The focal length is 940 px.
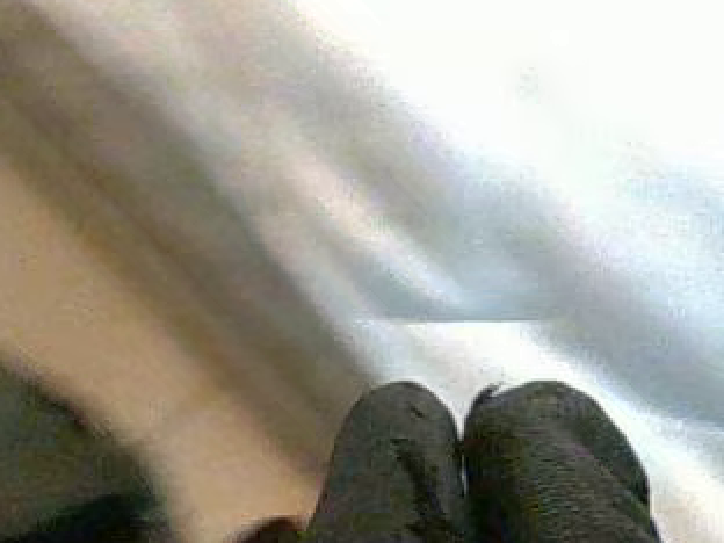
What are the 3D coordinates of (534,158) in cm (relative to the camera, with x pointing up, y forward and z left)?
(2.4, 20.5, -3.8)

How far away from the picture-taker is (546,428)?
81 millimetres

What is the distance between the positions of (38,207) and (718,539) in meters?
0.828

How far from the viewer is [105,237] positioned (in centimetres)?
90.5

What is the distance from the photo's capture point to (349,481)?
0.245 feet

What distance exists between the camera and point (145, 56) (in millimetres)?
310

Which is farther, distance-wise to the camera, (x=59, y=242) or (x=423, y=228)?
(x=59, y=242)

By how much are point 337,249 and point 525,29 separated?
8.5 cm

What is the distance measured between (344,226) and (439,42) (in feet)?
0.199

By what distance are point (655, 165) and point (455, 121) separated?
0.168 ft

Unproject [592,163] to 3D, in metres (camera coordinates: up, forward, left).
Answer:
(0.022, 0.195, -0.048)

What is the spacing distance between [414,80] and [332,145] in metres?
0.035

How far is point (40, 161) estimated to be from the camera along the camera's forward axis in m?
0.928

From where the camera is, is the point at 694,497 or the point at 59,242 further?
the point at 59,242

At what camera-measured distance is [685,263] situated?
18.2 centimetres

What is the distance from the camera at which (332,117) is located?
0.247 meters

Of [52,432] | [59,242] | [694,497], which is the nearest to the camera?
[694,497]

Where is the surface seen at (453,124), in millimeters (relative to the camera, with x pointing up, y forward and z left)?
(34, 219, -21)

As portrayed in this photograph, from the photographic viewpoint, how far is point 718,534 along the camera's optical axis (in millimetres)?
194

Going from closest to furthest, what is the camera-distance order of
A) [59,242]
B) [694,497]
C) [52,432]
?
[694,497]
[52,432]
[59,242]

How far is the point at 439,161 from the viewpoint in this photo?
8.86 inches

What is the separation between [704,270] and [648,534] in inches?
4.76
